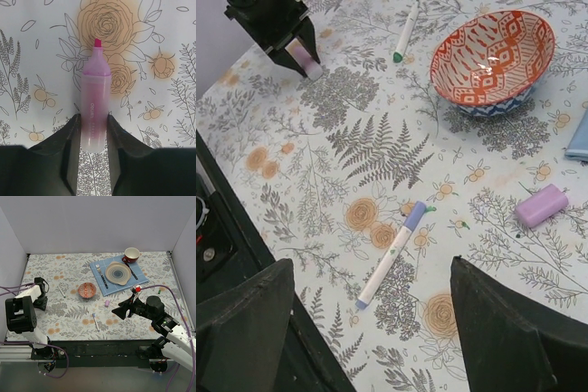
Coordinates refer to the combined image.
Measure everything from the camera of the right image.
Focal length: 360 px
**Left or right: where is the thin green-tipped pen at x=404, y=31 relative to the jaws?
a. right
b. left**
a

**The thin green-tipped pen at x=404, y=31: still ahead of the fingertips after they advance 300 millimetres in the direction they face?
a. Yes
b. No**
a

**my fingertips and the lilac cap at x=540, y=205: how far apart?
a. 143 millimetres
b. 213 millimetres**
b

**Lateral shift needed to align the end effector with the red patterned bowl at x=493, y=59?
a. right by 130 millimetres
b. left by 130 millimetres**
a

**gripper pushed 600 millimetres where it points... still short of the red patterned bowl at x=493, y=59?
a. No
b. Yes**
a

